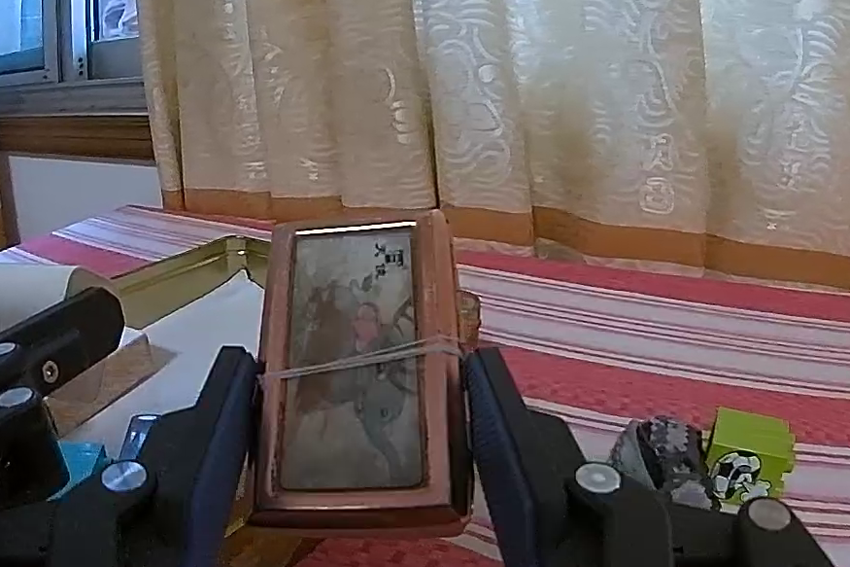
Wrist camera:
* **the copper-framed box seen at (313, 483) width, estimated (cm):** 3.9
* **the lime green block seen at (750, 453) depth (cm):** 19.6
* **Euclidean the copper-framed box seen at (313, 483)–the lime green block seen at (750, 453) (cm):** 20.5
